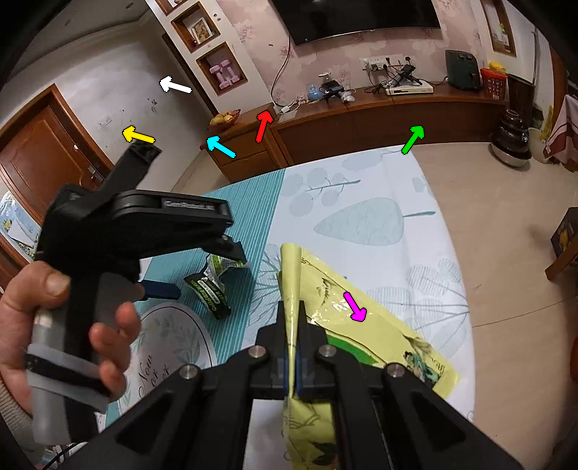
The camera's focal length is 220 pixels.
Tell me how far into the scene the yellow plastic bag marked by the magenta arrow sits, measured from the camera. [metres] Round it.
0.1 meters
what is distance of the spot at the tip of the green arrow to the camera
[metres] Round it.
1.1 meters
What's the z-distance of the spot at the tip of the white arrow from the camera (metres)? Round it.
1.9 meters
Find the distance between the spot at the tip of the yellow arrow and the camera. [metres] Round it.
1.6 meters
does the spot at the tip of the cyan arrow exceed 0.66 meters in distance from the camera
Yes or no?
yes
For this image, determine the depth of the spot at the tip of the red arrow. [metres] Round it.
1.3 meters
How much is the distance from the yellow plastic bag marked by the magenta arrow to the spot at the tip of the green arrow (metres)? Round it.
1.5 meters
